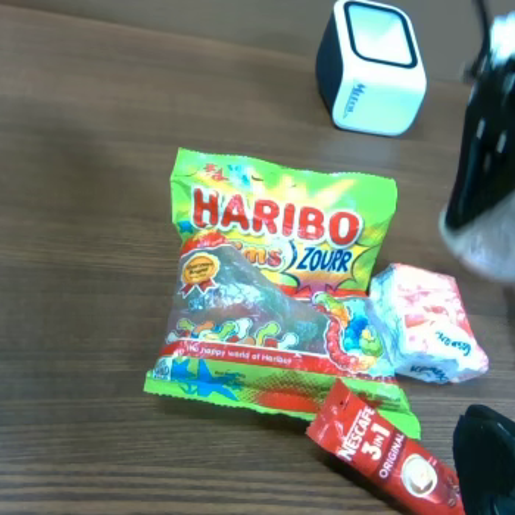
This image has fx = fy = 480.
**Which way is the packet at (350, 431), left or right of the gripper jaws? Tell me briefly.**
Right, I think.

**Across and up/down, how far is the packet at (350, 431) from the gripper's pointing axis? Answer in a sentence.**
The gripper should go 6.6 cm right and 9.8 cm down.

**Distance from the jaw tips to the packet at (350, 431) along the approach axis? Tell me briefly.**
Around 9.8 cm forward.

